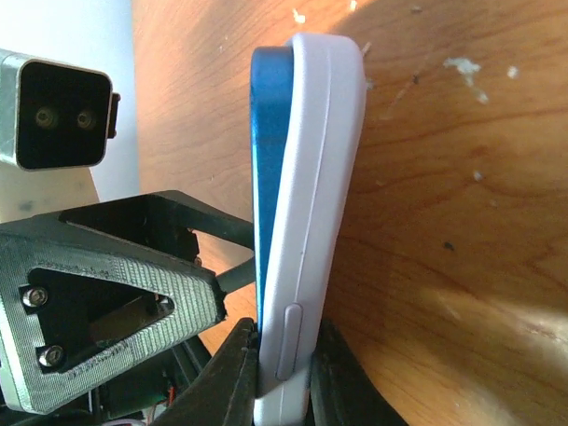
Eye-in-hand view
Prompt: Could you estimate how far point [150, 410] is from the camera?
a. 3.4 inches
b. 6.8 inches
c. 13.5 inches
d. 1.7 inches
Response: c

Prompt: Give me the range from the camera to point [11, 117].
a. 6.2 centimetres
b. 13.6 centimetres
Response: b

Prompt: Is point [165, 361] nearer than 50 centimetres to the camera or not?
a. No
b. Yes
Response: b

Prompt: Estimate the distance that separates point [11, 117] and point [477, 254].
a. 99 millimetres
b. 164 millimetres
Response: b

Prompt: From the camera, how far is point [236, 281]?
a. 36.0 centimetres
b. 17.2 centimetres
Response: b

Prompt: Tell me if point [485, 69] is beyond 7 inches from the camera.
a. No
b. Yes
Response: a

